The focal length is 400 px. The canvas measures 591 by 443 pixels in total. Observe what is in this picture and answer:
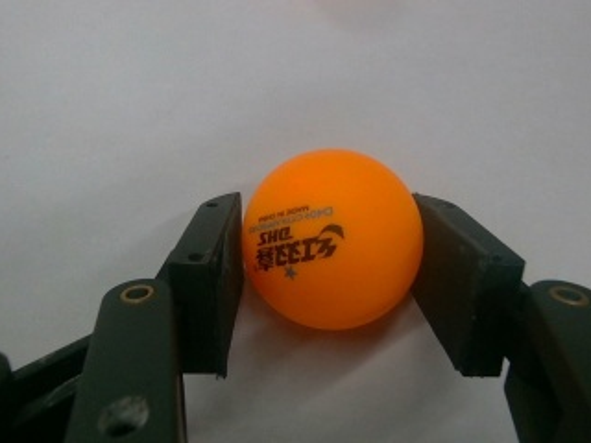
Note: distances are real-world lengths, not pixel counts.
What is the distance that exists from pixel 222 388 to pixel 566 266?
0.322 ft

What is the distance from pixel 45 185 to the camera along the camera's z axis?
0.391 feet

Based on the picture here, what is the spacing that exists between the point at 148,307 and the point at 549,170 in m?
0.125

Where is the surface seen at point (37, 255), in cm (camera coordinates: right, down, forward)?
(-7.2, 0.9, 10.9)

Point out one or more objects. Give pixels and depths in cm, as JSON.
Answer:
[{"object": "orange ping-pong ball", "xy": [333, 240], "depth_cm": 7.8}]

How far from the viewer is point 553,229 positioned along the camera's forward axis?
11.8cm

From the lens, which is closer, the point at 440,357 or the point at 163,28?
the point at 440,357

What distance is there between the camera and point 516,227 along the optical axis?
0.118 m

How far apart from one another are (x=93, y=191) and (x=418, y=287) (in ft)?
0.317

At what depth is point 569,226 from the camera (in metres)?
0.119

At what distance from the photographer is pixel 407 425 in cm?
9.3

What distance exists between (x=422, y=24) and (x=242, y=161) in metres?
0.095

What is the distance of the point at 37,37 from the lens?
15.0 centimetres

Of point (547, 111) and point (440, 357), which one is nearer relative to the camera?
point (440, 357)

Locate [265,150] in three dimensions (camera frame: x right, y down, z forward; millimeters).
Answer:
(-10, -23, 128)

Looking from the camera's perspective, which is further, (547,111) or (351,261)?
(547,111)

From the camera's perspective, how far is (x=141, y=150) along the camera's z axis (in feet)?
0.414

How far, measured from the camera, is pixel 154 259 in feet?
0.359
